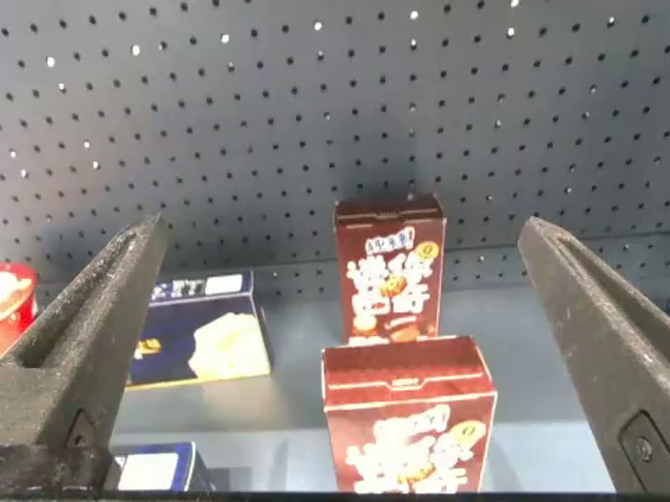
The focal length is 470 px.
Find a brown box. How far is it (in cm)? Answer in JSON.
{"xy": [408, 412], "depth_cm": 23.8}
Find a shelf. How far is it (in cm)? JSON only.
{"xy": [291, 388], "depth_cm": 43.4}
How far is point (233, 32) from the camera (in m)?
0.355
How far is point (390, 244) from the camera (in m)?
0.384
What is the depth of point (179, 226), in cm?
46.6
